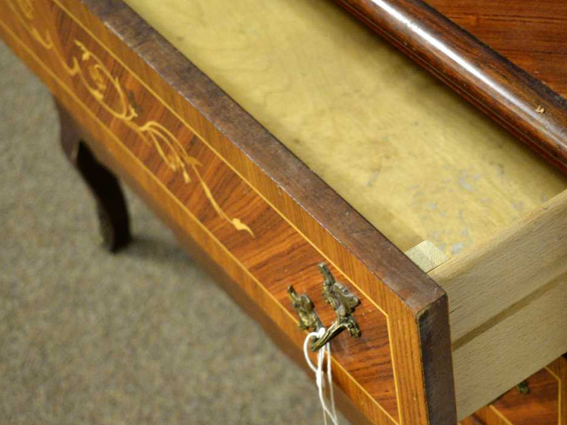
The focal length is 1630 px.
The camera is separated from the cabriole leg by 1.98 m.
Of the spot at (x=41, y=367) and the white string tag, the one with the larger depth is the spot at (x=41, y=367).
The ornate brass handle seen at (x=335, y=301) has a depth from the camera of 1.16 m.
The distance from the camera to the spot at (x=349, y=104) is 1.27 m.
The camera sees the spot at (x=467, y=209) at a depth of 1.19 m.
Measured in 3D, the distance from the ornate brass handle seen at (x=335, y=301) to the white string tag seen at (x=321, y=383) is 0.08 m.
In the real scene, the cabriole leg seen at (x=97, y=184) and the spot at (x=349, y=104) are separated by 0.79 m, point to point.
